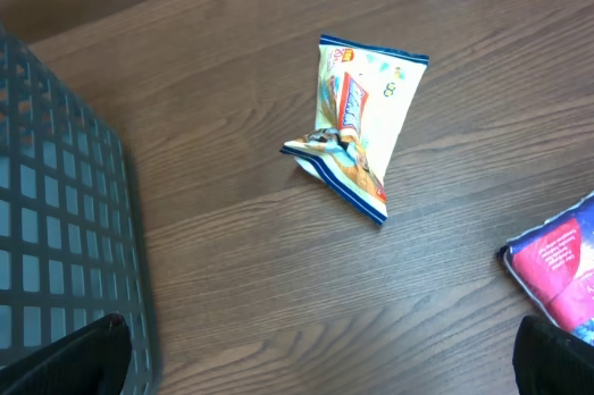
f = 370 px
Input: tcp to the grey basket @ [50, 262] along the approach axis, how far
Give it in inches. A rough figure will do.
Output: 6 inches
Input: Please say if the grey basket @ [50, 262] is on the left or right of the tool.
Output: left
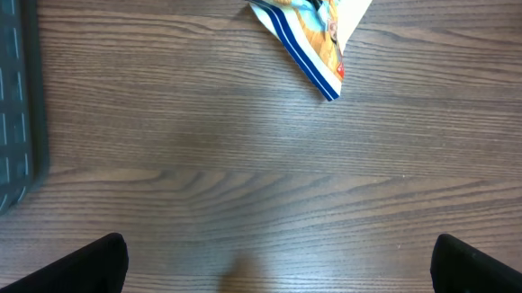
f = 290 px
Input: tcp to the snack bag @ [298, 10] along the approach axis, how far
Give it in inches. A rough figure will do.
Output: 8 inches
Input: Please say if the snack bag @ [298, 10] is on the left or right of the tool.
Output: right
